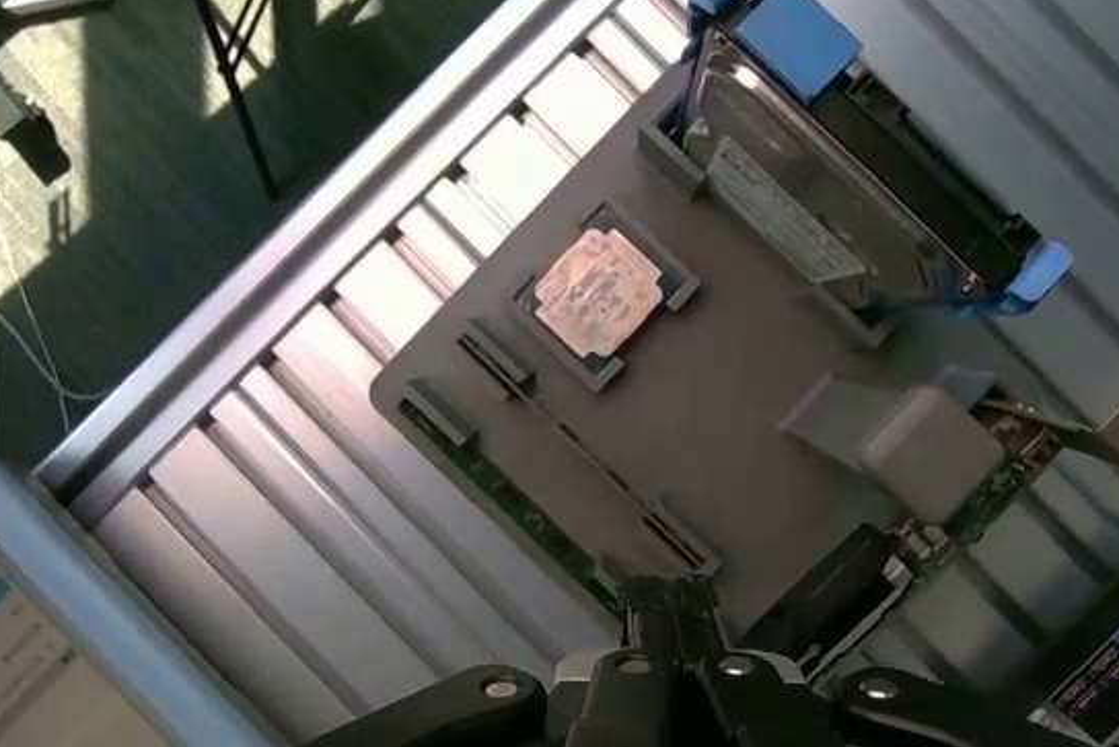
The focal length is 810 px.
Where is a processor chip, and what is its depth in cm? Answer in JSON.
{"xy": [599, 291], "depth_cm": 33.9}
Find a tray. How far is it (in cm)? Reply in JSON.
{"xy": [739, 361], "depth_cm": 35.0}
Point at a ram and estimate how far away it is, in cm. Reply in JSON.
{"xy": [585, 453], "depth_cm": 33.3}
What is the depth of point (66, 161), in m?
1.220
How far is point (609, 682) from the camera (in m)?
0.099
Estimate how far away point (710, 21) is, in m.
0.208
